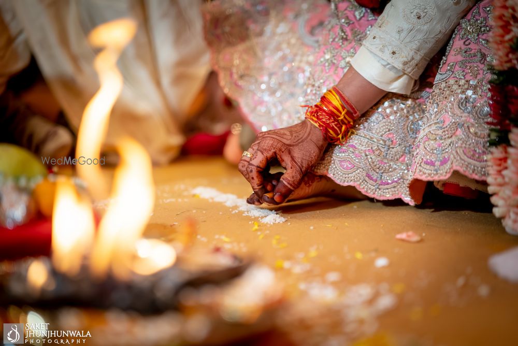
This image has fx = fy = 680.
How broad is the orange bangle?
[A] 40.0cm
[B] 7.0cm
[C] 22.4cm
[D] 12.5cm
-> [B]
